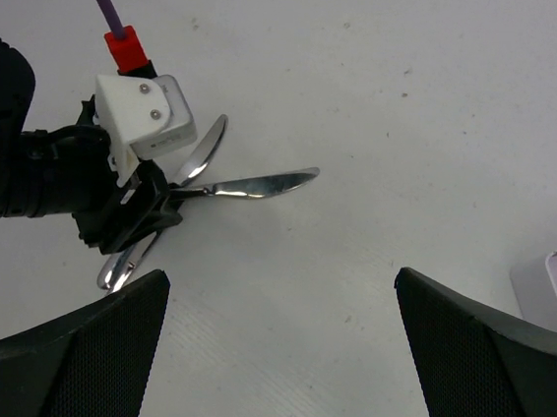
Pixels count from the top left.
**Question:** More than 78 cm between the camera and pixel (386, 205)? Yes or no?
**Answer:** No.

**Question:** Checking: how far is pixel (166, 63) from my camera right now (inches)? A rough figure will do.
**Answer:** Its depth is about 18 in.

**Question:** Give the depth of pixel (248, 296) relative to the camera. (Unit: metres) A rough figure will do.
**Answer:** Its depth is about 0.37 m.

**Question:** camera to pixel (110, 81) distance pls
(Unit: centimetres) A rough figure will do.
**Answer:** Depth: 24 cm.

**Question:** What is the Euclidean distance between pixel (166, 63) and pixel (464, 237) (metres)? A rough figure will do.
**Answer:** Roughly 0.38 m.

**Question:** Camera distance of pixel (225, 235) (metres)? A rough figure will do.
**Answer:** Depth: 0.39 m.

